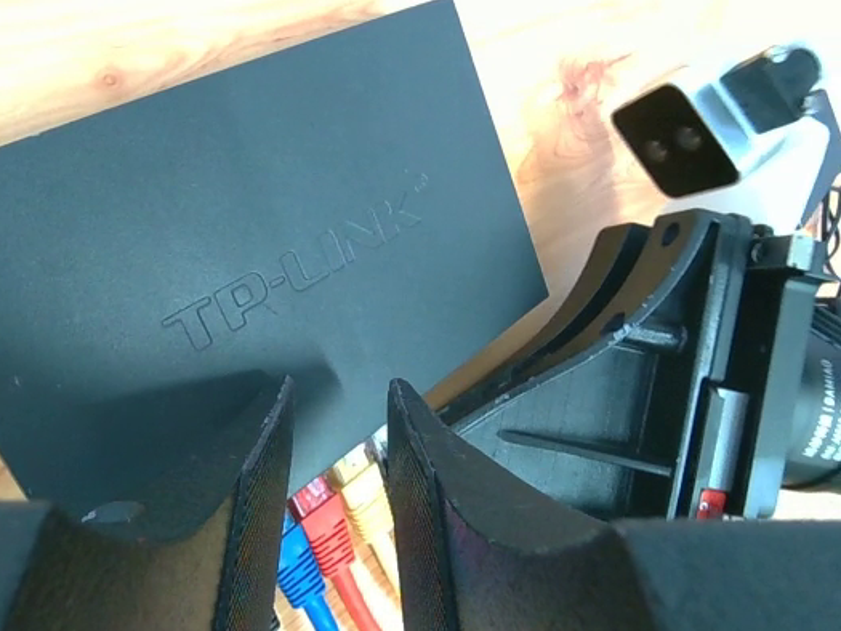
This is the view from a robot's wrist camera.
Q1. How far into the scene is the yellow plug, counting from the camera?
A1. 17.5 centimeters.

